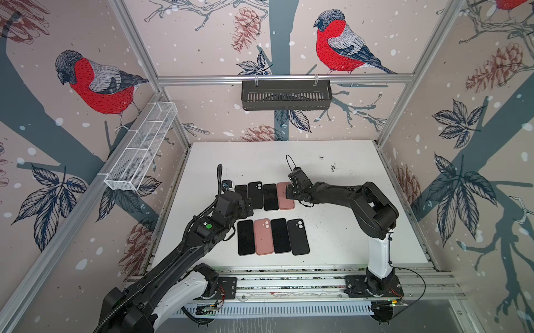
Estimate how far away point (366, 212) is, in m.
0.526
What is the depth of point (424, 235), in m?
0.920
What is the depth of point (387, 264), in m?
0.612
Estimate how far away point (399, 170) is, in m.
1.101
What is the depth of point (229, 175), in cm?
110.4
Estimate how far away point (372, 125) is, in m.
1.216
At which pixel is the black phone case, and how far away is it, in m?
(298, 239), 0.863 m
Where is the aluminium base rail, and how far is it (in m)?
(422, 282), 0.672 m
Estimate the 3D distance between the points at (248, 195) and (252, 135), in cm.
41.9
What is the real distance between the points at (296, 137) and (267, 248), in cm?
69.2
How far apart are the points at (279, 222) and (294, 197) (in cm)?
12.9
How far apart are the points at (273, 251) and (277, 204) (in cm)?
21.3
